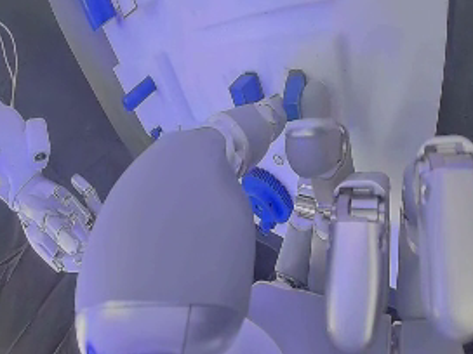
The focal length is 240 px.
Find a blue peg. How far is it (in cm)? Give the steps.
Position in the image: (247, 89)
Endpoints: (229, 91), (262, 85)
Apparent span = sqrt((262 - 229)**2 + (91 - 85)**2) = 34 px
True span ~ 2.1 cm
Depth = focal length * true span / apparent span = 240 * 2.1 / 34 = 14.8 cm
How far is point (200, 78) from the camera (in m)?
0.201
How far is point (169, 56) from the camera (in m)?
0.213
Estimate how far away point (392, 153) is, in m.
0.131
